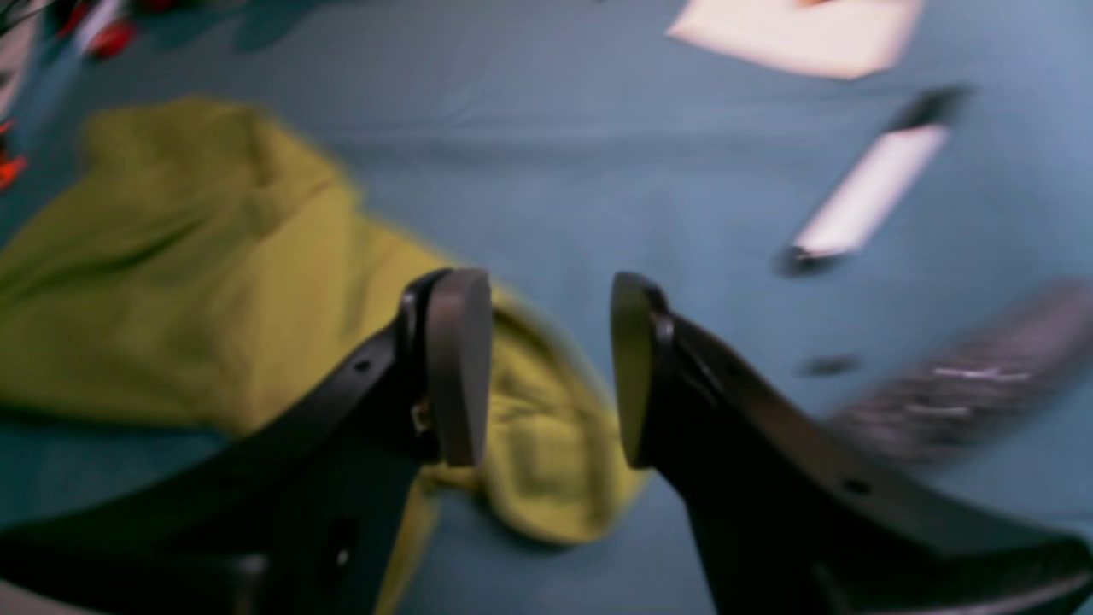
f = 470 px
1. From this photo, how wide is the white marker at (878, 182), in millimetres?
about 31 millimetres
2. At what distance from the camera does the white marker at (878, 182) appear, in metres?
about 0.267 metres
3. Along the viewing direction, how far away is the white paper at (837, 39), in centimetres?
about 29.9 centimetres
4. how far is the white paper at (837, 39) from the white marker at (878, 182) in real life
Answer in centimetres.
about 10.6 centimetres
